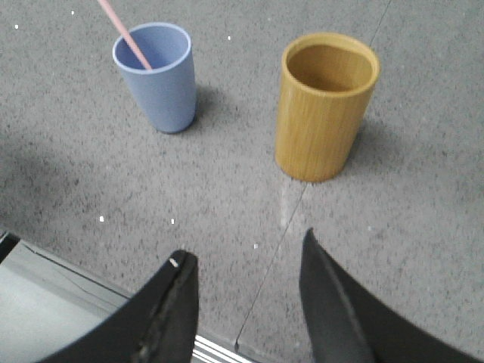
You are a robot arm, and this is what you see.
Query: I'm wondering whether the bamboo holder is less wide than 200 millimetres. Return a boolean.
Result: True
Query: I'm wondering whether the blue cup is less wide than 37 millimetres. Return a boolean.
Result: False
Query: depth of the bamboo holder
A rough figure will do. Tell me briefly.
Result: Around 361 millimetres.
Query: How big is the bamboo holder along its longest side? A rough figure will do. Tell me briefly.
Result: 145 millimetres or so.
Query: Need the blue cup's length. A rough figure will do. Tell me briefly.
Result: Approximately 117 millimetres.
